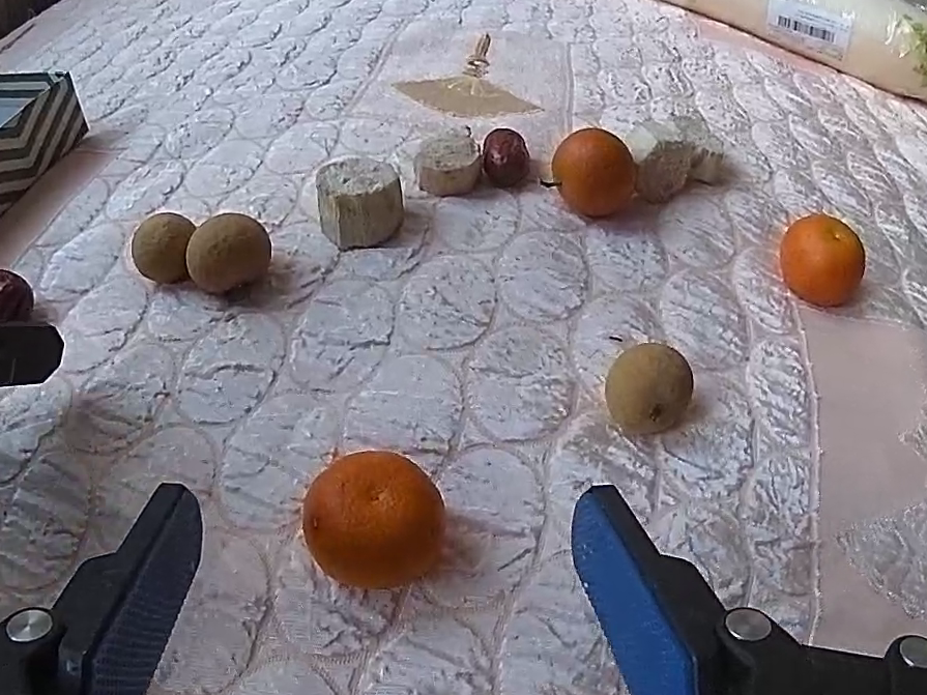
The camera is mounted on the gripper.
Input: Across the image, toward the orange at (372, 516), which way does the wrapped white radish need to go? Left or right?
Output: left
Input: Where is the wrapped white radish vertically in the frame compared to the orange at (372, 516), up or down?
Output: up
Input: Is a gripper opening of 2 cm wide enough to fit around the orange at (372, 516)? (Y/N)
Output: N
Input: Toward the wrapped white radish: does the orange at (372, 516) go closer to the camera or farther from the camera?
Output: farther
